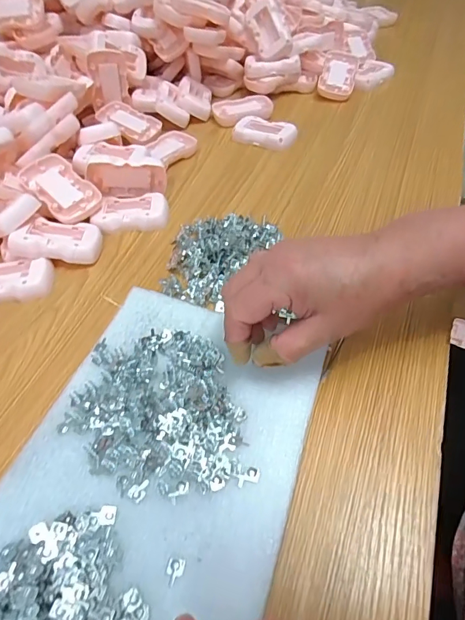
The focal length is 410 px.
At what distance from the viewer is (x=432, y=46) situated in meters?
1.219

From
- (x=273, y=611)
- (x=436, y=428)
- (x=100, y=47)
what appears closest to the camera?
(x=273, y=611)

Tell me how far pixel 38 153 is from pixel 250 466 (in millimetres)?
417

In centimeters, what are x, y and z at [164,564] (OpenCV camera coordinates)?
(-4.0, 14.9, 23.8)

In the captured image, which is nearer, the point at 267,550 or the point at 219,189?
the point at 267,550

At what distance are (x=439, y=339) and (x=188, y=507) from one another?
0.789ft

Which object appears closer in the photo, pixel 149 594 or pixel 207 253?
pixel 149 594

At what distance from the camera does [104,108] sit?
0.603 meters

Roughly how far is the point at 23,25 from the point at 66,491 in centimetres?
64.2

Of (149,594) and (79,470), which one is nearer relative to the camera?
(149,594)

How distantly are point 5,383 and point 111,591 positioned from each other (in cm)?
18.8

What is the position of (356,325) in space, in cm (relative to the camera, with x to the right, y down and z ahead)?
(8.1, 1.0, 26.7)

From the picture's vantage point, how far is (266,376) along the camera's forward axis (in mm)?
316

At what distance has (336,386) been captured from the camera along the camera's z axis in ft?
1.042

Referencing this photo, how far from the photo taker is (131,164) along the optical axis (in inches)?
17.83

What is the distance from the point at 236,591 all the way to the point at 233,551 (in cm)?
2.0

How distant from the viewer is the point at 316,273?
0.841 ft

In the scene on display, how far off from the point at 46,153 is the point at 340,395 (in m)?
0.418

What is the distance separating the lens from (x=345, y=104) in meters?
0.644

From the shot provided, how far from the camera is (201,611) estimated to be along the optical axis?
0.221m

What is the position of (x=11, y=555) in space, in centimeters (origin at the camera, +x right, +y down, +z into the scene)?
(-13.3, 14.8, 24.4)

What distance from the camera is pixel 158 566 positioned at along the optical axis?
0.780ft

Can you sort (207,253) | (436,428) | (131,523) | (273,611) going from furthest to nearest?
(207,253) > (436,428) > (131,523) > (273,611)
